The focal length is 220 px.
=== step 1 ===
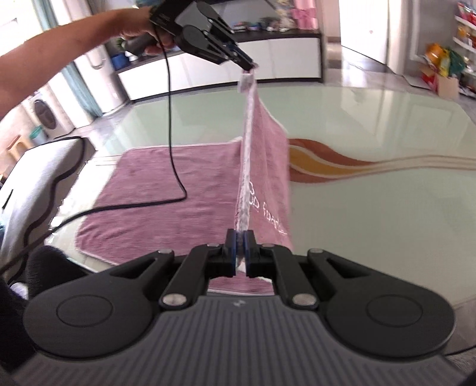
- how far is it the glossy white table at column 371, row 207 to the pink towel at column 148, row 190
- approximately 43.4 cm
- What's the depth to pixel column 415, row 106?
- approximately 47.3 cm
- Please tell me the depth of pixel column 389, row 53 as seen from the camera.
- approximately 158.2 cm
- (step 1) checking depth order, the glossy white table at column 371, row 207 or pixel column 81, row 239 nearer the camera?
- the glossy white table at column 371, row 207
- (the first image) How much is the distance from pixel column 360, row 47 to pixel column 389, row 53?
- approximately 46.7 cm
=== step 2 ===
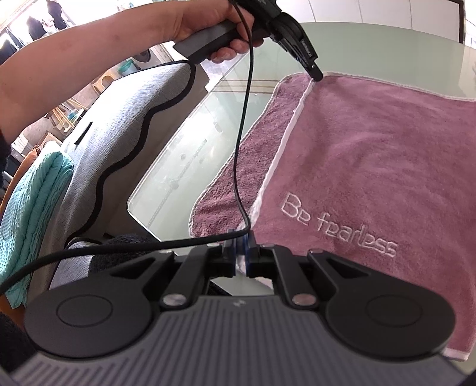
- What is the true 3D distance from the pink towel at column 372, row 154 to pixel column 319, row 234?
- approximately 10.6 cm
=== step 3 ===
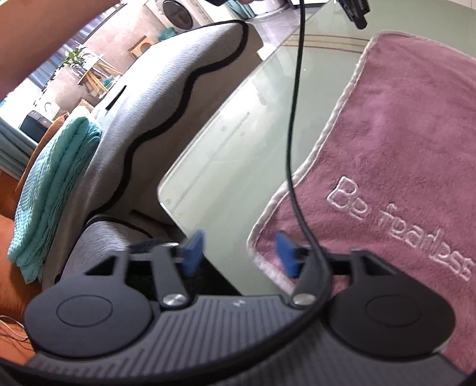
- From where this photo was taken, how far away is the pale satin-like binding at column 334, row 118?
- approximately 17.3 cm
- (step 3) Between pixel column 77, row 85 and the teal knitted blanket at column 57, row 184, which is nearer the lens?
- the teal knitted blanket at column 57, row 184
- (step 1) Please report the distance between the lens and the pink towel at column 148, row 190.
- approximately 45.1 cm
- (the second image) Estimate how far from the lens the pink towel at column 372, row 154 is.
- approximately 20.9 cm
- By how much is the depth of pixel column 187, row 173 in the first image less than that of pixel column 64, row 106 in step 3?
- 137.6 cm
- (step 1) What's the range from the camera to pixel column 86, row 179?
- approximately 55.3 cm
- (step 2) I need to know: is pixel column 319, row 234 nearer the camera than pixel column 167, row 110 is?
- yes
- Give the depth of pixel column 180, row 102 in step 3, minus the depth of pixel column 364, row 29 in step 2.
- 24.4 cm
